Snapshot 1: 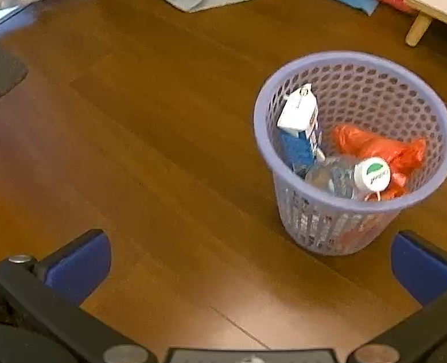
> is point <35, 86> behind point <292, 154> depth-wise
Yes.
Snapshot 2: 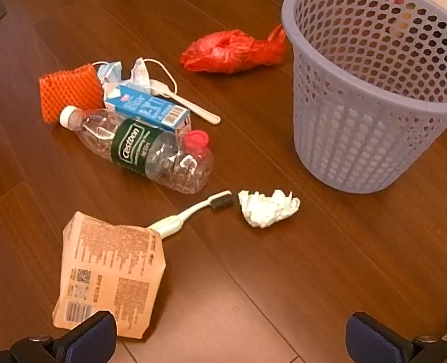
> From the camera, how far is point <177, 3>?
I'd say 0.685 m.
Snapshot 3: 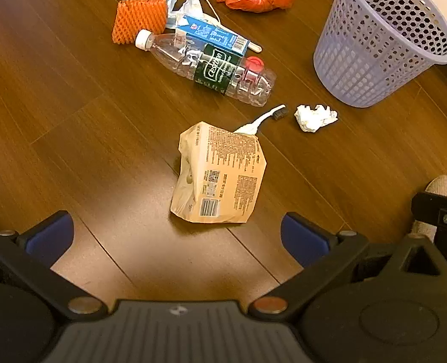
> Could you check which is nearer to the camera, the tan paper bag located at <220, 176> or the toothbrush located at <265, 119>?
Should be the tan paper bag.
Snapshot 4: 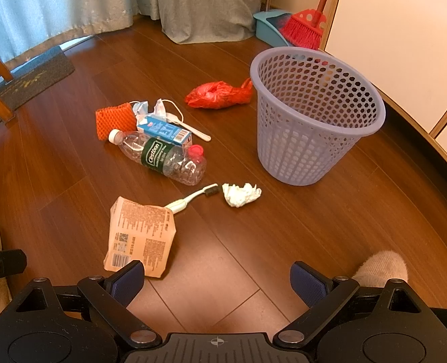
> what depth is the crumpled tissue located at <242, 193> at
It's about 0.432 m away.
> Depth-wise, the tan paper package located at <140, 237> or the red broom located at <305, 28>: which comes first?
The nearer one is the tan paper package.
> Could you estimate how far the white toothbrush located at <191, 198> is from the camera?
0.440 m.
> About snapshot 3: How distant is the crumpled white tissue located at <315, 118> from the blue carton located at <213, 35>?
0.208 m or so.
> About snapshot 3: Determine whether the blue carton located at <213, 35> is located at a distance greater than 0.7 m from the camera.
No.
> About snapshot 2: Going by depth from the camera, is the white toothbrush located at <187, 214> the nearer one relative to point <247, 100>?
Yes.
